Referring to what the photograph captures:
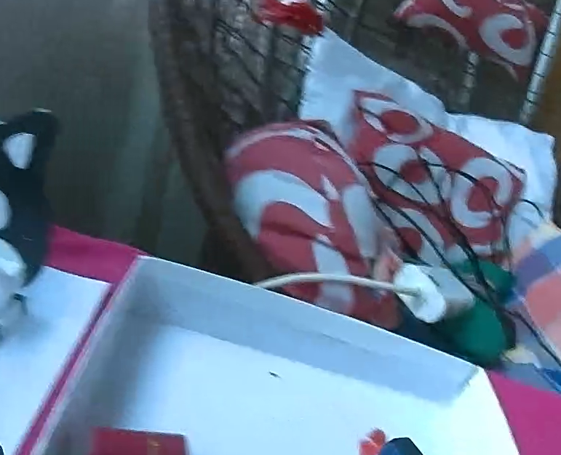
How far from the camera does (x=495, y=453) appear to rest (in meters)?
0.239

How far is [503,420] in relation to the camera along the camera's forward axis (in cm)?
24.8

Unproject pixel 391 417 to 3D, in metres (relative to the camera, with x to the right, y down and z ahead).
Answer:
(0.077, 0.119, 0.269)

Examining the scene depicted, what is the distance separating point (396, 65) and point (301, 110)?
0.292 metres

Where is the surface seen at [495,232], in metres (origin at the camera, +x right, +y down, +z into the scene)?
(0.392, -0.009, 0.753)

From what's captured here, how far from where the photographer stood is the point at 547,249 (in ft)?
2.186

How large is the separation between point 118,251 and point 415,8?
2.529ft

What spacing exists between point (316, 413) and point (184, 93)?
0.238 metres

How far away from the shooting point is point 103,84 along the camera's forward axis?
0.682 meters

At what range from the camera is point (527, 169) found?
815 millimetres

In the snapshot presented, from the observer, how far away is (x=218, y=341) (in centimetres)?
26.9

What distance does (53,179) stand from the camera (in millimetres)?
590

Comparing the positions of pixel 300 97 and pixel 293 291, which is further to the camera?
pixel 300 97

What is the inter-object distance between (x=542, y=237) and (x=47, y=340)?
2.503 feet

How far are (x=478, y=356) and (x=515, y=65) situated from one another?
662mm

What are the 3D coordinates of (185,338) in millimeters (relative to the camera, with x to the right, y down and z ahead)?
(-57, 67, 261)

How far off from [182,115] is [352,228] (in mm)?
164

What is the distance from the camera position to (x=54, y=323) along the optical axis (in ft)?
0.757

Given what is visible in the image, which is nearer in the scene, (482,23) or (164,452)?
(164,452)

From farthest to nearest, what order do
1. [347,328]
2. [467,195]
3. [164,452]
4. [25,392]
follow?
[467,195], [347,328], [25,392], [164,452]

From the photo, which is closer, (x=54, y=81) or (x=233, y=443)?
(x=233, y=443)

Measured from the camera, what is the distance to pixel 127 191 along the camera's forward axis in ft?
3.126

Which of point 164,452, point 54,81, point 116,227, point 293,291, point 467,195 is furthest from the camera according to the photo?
point 116,227
